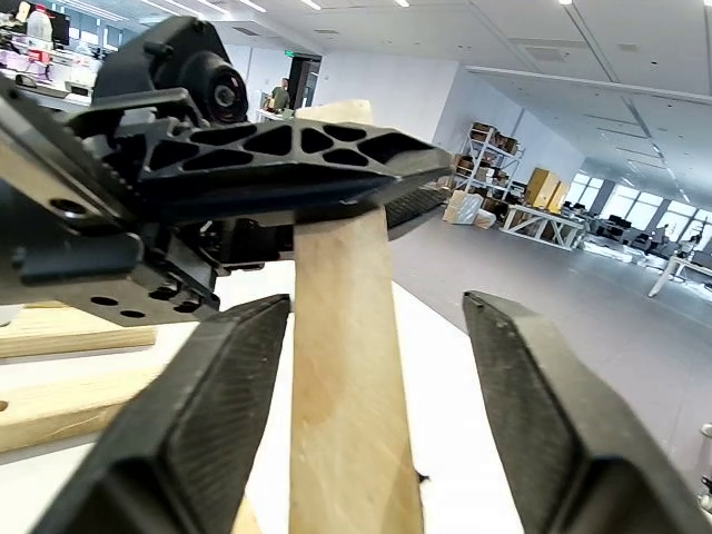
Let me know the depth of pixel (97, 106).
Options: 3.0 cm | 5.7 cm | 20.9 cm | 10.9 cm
10.9 cm
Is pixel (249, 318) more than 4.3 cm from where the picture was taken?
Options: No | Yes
Yes
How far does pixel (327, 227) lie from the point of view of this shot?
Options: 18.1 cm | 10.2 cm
10.2 cm
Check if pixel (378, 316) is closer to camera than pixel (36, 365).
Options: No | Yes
Yes
